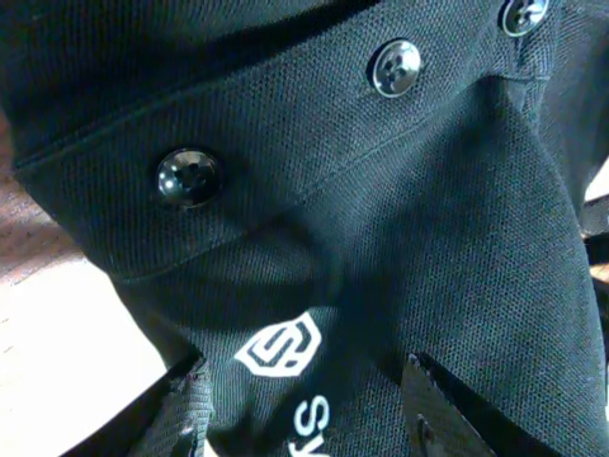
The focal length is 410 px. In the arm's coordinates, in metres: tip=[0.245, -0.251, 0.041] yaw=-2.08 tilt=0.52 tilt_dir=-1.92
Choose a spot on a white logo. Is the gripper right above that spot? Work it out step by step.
White logo: pixel (277, 345)
Where the gripper would land: (291, 360)
Error right in the picture ≈ -0.004 m
Error up in the picture ≈ 0.005 m
Picture right, in the arm's axes = (cos(yaw), sin(yaw)) = (cos(-2.08), sin(-2.08)) = (-0.487, -0.873)
Picture up, in the arm's axes = (-sin(yaw), cos(yaw)) = (0.873, -0.487)
Move = error right × picture right + error up × picture up = -0.004 × (-0.487, -0.873) + 0.005 × (0.873, -0.487) = (0.006, 0.001) m
Target = tip + move = (0.245, -0.251) + (0.006, 0.001) = (0.251, -0.250) m
Distance to move = √(0.006² + 0.001²) = 0.006 m
Lined up (within 0.02 m)? 0.006 < 0.02, so yes
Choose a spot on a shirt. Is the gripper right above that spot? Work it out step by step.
Shirt: pixel (406, 229)
Where the gripper would land: (291, 360)
Error right in the picture ≈ 0.032 m
Error up in the picture ≈ 0.029 m
Picture right, in the arm's axes = (cos(yaw), sin(yaw)) = (cos(-2.08), sin(-2.08)) = (-0.487, -0.873)
Picture up, in the arm's axes = (-sin(yaw), cos(yaw)) = (0.873, -0.487)
Move = error right × picture right + error up × picture up = 0.032 × (-0.487, -0.873) + 0.029 × (0.873, -0.487) = (0.010, -0.042) m
Target = tip + move = (0.245, -0.251) + (0.010, -0.042) = (0.255, -0.293) m
Distance to move = √(0.010² + (-0.042)²) = 0.043 m
Lined up (within 0.02 m)? 0.043 ≥ 0.02, so no
